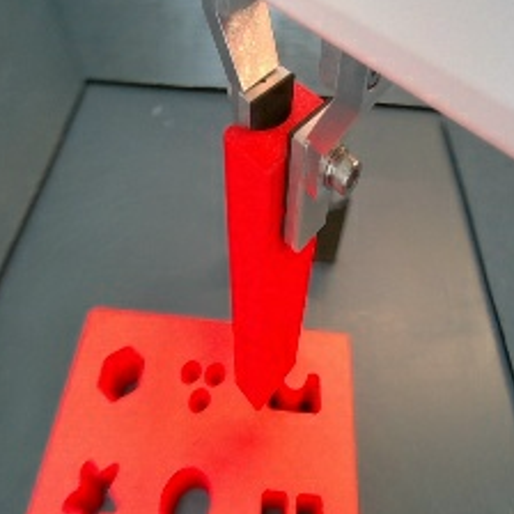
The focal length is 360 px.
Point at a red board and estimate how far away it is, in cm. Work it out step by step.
Position in the image: (152, 411)
Edges: (51, 440), (352, 440)
Size in pixels = 352 − 51 = 301 px
Physical size ≈ 22.6 cm
Distance = focal length × physical size / size in pixels = 360 × 22.6 / 301 = 27.0 cm
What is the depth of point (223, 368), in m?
0.297
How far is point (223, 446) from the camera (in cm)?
26.9
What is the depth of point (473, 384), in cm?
34.8
